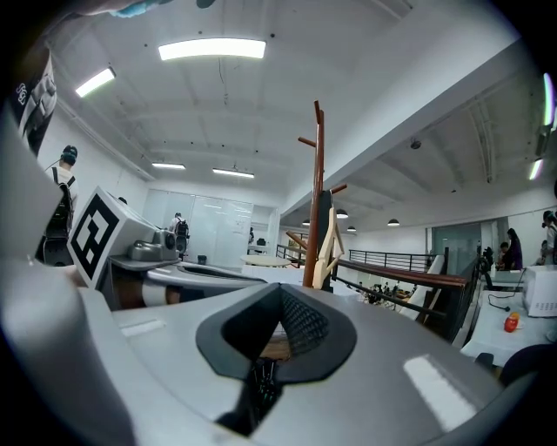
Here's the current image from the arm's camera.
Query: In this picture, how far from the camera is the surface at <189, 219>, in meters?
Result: 4.06
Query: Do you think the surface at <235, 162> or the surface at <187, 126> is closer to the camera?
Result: surface at <187, 126>
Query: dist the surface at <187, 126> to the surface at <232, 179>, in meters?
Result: 2.33
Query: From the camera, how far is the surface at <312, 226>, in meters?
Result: 0.39
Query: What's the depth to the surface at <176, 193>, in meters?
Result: 4.09
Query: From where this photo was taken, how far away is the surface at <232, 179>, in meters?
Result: 4.60
